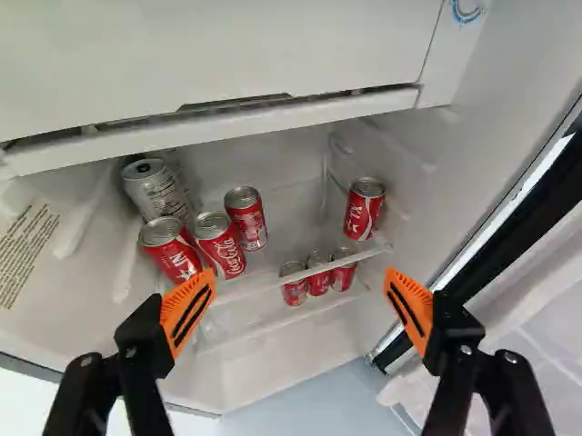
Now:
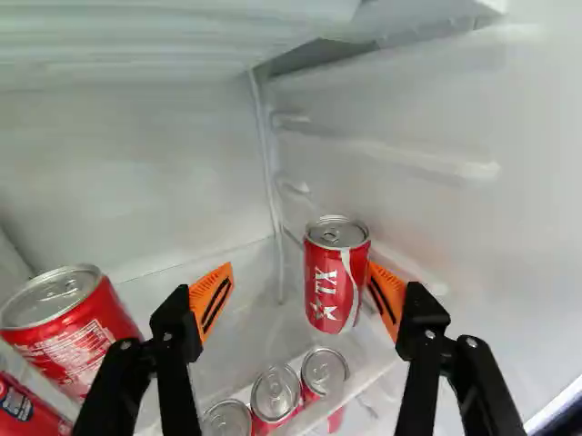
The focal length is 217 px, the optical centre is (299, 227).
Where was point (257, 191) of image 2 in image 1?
[316, 145]
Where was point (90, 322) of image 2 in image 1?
[257, 210]
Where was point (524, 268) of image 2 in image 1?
[436, 211]
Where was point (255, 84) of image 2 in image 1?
hidden
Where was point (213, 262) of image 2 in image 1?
[281, 191]
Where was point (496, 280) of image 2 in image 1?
[427, 215]
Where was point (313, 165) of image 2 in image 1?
[358, 138]
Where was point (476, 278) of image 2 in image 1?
[421, 214]
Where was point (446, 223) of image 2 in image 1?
[415, 188]
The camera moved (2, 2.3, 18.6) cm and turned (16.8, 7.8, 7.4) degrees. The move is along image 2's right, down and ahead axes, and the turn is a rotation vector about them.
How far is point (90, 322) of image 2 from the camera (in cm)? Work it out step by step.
Match in image 1: (257, 210)
Lens distortion: too large to triangulate
Depth ≈ 12.8 cm
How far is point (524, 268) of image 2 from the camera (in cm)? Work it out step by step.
Match in image 1: (436, 211)
Lens distortion: small
Without the rotation = (436, 211) rotated by (-16.8, -7.8, -7.4) degrees = (400, 259)
Parallax in x = 400 - 524 = -124 px
Pixels from centre = 400 - 299 = 101 px
Depth = (focal length · move right - pixels from centre · move ahead) / parallax = (217 · 2 - 101 · 18.6) / (-124) = (434 - 1878.6) / (-124) = -1444.6 / (-124) = 11.6 cm
